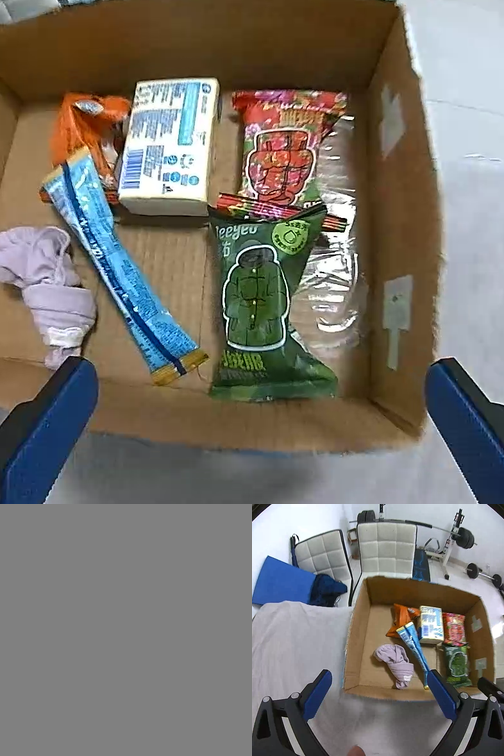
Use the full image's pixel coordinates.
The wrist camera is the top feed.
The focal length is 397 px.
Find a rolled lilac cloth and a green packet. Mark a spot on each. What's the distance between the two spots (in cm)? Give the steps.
Rolled lilac cloth: at (45, 287), depth ≈ 27.8 cm
Green packet: at (263, 307), depth ≈ 25.8 cm
Offset across the image ≈ 17.1 cm
Depth offset = 27.8 - 25.8 = 2.0 cm
Distance = √(offset across the image² + depth offset²) = √(17.1² + 2.0²) = 17.2 cm
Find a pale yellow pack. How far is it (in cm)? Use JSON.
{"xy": [170, 145], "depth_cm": 29.5}
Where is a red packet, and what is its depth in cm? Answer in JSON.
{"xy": [286, 145], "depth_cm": 30.5}
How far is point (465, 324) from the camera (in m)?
0.31
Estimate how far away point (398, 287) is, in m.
0.25
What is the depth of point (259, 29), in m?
0.28
